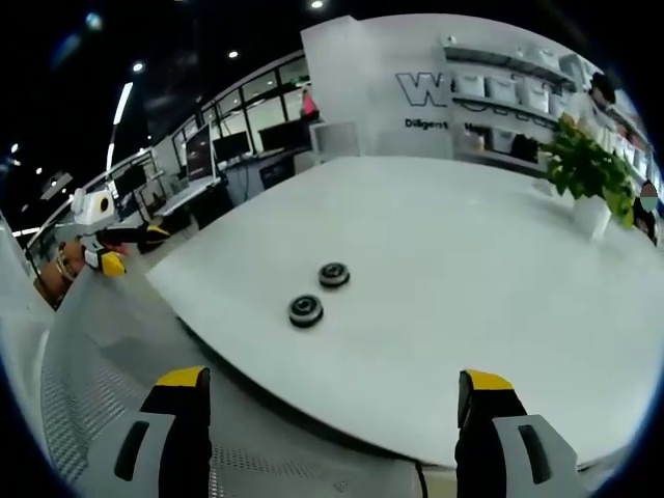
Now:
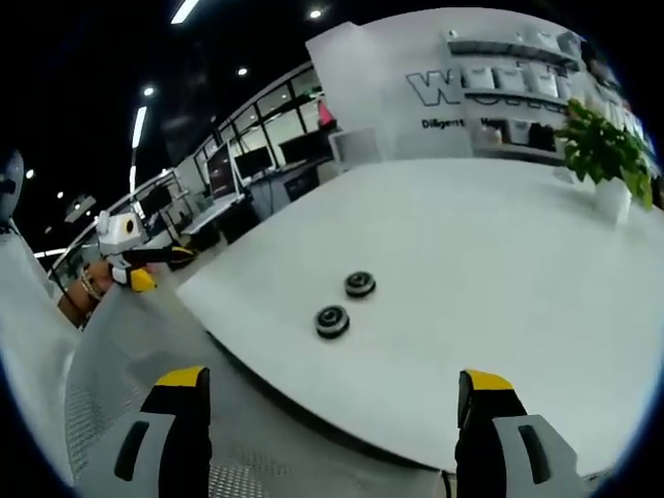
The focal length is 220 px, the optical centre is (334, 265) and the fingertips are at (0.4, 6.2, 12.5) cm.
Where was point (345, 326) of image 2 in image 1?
[319, 316]
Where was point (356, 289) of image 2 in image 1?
[330, 280]
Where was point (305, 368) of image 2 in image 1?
[279, 358]
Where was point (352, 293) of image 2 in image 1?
[326, 283]
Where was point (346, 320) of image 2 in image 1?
[319, 310]
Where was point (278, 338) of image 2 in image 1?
[251, 326]
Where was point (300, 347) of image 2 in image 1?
[274, 336]
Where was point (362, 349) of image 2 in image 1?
[336, 341]
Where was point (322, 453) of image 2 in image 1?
[298, 445]
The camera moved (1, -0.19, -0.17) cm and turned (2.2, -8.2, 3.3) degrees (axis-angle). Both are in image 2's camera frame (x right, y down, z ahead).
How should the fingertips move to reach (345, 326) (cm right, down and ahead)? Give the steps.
Same point in image 1: (319, 316)
Lens distortion: small
With the camera's turn undone = (319, 316) rotated by (-2.2, 8.2, -3.3) degrees = (354, 325)
Parallax in x = 354 - 345 = 9 px, too small to triangulate
Depth: about 25.2 cm
Right of the camera: about 1.3 cm
Down from the camera: about 7.2 cm
From the fingertips = (right, down, depth) - fingertips = (1.3, 7.2, 25.2) - (0.4, 6.2, 12.5) = (0.9, 1.0, 12.7) cm
Would the fingertips close on that exact spot? no
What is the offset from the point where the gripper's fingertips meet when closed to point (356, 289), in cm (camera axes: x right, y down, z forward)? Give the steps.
Same point in image 1: (330, 280)
Lens distortion: small
With the camera's turn undone = (330, 280) rotated by (-2.2, 8.2, -3.3) degrees = (363, 288)
Parallax in x = 363 - 356 = 7 px, too small to triangulate
Depth: about 29.1 cm
Right of the camera = (x - centre x) * depth / focal length = (356 - 334) * 29.1 / 220 = 2.9 cm
Down from the camera = (y - centre y) * depth / focal length = (289 - 265) * 29.1 / 220 = 3.2 cm
From the fingertips = (right, down, depth) - fingertips = (2.9, 3.2, 29.1) - (0.4, 6.2, 12.5) = (2.5, -3.0, 16.6) cm
Would the fingertips close on that exact spot? no
